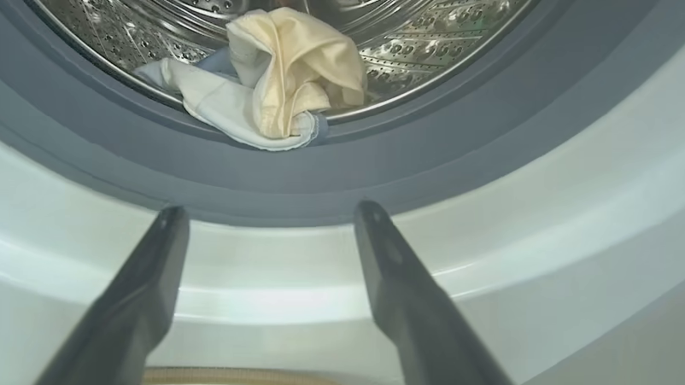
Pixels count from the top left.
**What's the range from the camera to the point at (190,118)? Measure in inches. Answer in a sentence.**
Judging by eye, the point at (190,118) is 9.4 in from the camera.

**Depth-wise, the point at (649,90) or the point at (330,298): which comes first? Answer in a sentence.**
In the comparison between the point at (649,90) and the point at (330,298), the closer to the camera is the point at (649,90).

**Is the point at (682,50) less than 10 in away from where the picture was taken?**
yes

**i need the depth for the point at (541,171)
Measure in inches. Answer in a sentence.**
The range from the camera to the point at (541,171) is 9.1 in.

